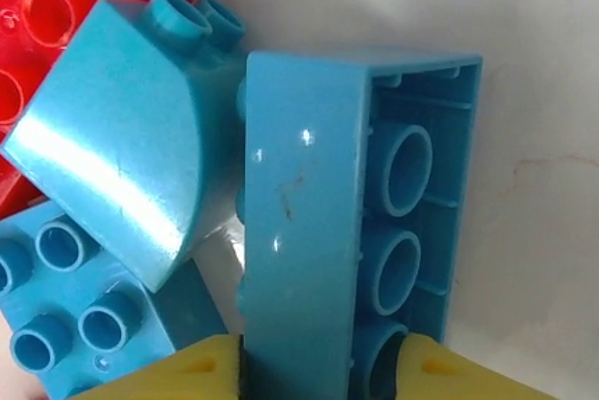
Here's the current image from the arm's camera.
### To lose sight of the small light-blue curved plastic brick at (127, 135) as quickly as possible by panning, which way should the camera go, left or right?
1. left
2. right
2

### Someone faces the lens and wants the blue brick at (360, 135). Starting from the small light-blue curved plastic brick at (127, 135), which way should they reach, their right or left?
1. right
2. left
2

